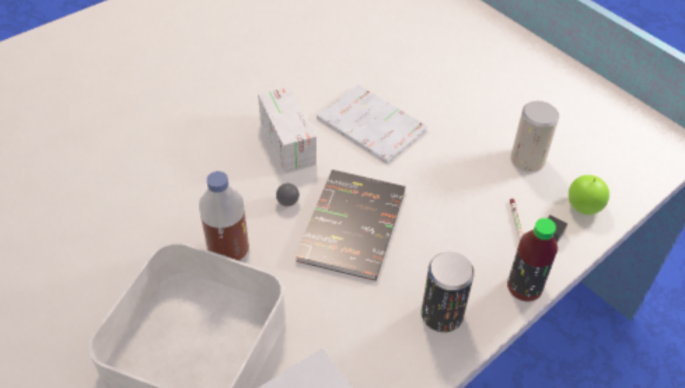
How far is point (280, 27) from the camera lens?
5.298ft

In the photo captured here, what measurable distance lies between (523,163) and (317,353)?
1.798 ft

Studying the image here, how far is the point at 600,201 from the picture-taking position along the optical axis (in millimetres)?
1239

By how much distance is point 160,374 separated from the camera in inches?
42.71

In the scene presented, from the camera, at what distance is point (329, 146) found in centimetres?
138.5

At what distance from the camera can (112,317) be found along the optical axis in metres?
1.07

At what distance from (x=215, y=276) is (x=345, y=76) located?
0.53 m

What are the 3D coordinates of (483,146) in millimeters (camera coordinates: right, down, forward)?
(264, -89, 1391)

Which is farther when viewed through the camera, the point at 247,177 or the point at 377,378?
the point at 247,177

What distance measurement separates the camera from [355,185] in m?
1.30

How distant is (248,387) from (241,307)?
0.14 meters

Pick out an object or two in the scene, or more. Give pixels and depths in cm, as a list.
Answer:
- bottle [224,219]: 111.3 cm
- can [447,292]: 104.6 cm
- box [287,129]: 130.9 cm

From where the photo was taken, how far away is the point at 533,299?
1.16m

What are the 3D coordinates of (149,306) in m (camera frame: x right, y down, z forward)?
(-0.285, 0.166, 1.158)

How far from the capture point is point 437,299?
1068mm

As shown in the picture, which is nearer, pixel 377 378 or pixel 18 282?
pixel 377 378

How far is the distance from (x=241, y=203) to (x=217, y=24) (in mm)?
624
